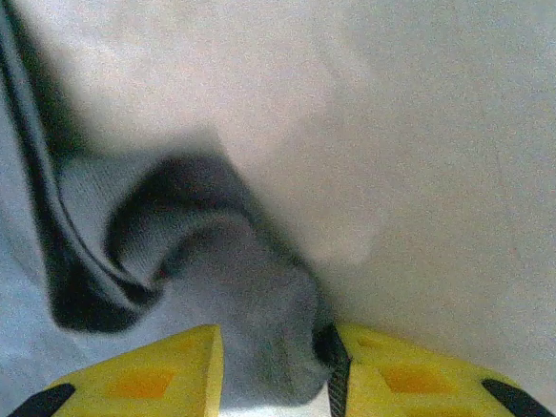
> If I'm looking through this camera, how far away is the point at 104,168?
around 84 mm
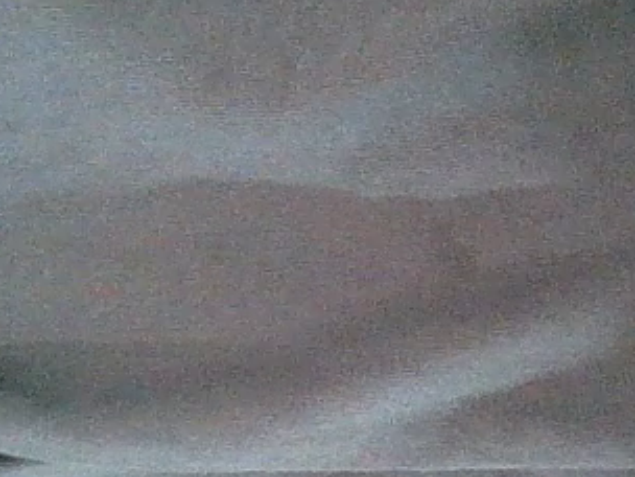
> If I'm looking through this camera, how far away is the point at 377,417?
around 192 mm
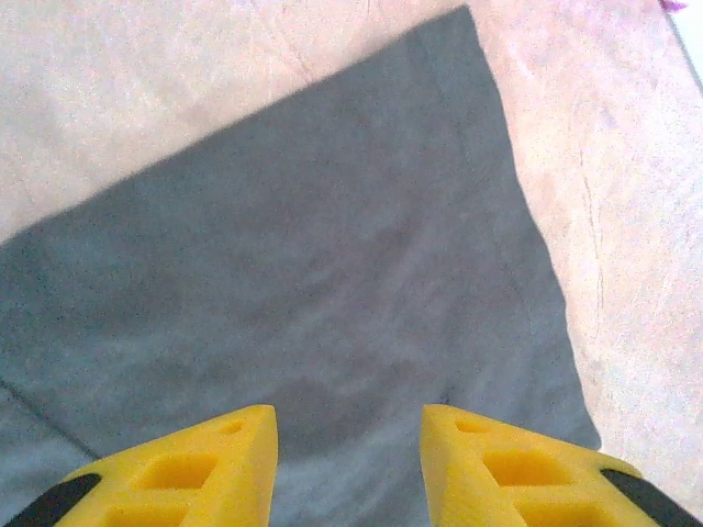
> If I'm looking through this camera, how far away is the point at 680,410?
around 239 mm
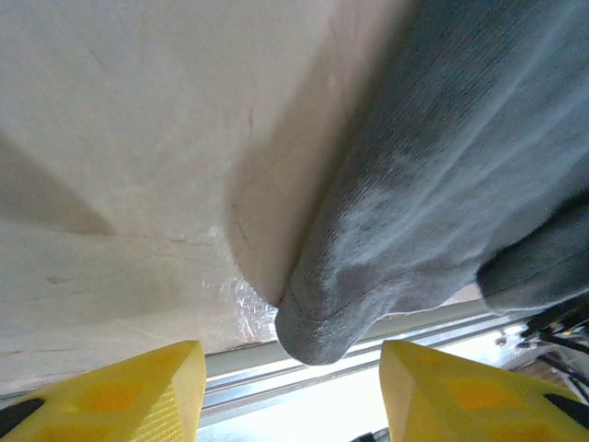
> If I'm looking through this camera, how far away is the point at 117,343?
around 103 mm
